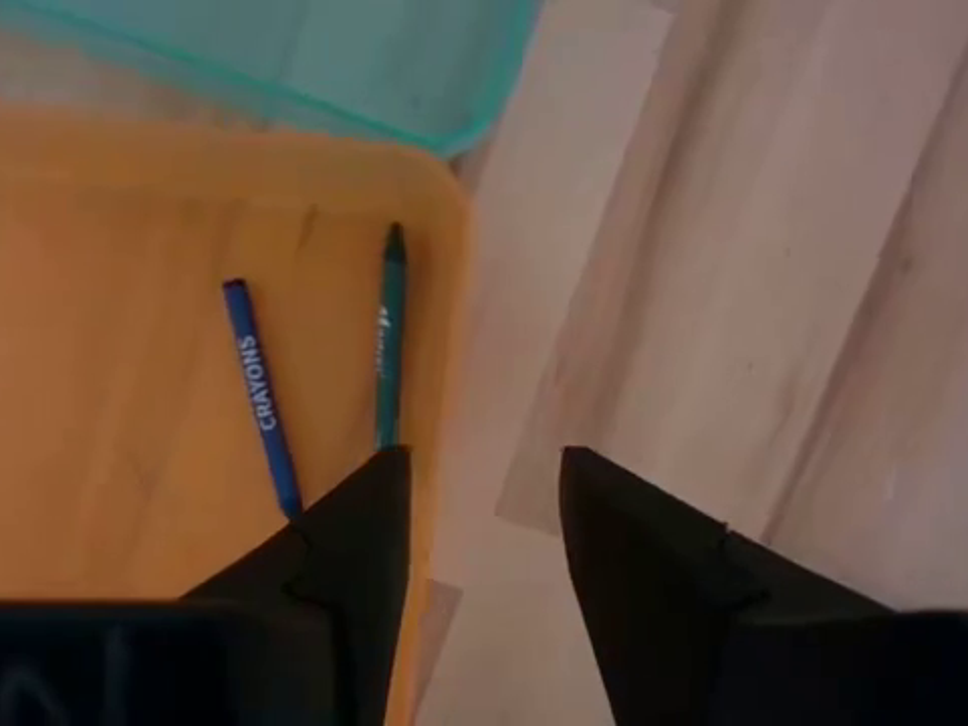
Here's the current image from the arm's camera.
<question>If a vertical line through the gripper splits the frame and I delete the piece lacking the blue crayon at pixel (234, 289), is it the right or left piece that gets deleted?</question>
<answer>right</answer>
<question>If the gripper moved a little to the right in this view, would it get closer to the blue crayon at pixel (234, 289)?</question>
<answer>no</answer>
